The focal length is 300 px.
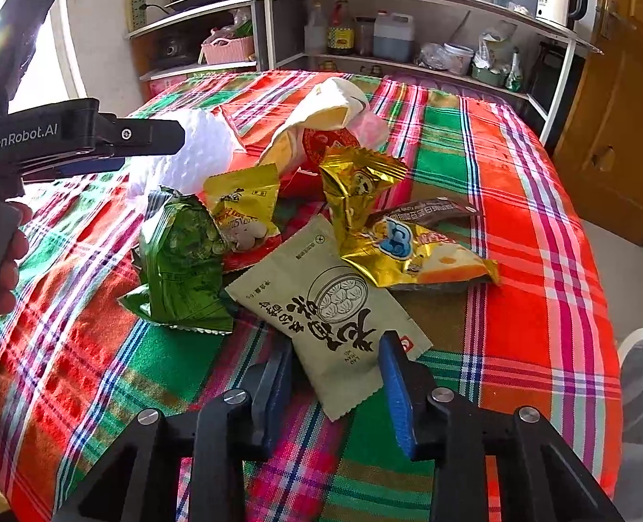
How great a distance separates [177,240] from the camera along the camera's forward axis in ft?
0.366

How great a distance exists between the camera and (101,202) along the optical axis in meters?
0.199

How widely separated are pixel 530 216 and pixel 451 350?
0.129 m

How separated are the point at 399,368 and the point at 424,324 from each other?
0.145 feet

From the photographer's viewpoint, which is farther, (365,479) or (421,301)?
(421,301)

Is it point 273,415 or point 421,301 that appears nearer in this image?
point 273,415

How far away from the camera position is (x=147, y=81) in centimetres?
102.5

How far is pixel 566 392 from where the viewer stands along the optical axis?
0.311 feet

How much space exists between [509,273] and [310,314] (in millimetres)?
113

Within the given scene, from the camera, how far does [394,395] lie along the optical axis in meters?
0.085

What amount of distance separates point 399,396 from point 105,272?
0.178 meters

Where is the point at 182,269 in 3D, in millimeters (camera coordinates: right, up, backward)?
(-61, -3, -118)

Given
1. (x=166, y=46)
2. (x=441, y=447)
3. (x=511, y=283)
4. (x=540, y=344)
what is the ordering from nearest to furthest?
1. (x=441, y=447)
2. (x=540, y=344)
3. (x=511, y=283)
4. (x=166, y=46)

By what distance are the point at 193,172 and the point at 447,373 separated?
0.163 metres

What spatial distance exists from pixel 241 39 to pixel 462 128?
924mm

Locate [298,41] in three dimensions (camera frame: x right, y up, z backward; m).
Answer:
(-0.106, 0.909, -0.968)

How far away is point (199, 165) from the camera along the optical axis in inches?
5.83

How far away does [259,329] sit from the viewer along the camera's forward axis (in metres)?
0.129

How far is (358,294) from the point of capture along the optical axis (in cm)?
12.4

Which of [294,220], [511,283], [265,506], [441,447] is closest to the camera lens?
[441,447]

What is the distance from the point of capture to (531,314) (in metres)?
0.124

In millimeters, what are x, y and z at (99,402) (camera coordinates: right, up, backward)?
(-109, -67, -100)

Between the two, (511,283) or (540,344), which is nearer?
(540,344)
